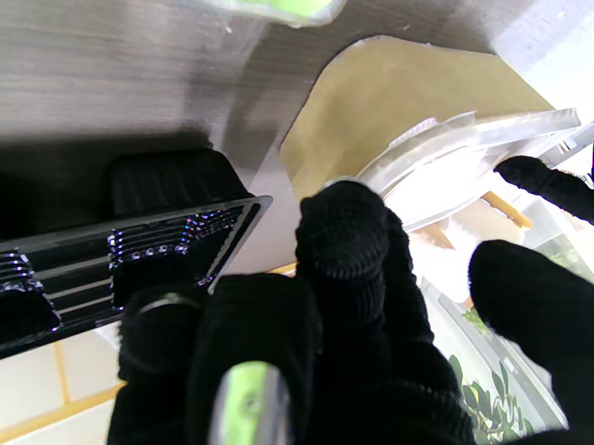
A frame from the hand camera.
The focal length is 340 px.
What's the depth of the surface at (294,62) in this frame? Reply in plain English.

The photo places the surface at (294,62) at a depth of 5.5 inches.

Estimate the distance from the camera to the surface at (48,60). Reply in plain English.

The camera sees the surface at (48,60) at a depth of 3.8 inches.

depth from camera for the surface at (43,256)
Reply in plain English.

Along the camera's viewing axis, the surface at (43,256) is 5.2 inches out.

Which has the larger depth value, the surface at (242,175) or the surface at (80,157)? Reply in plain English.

In this photo, of the surface at (242,175) and the surface at (80,157), the more distant one is the surface at (242,175).

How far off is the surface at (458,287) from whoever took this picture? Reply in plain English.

The camera is separated from the surface at (458,287) by 23.2 inches.

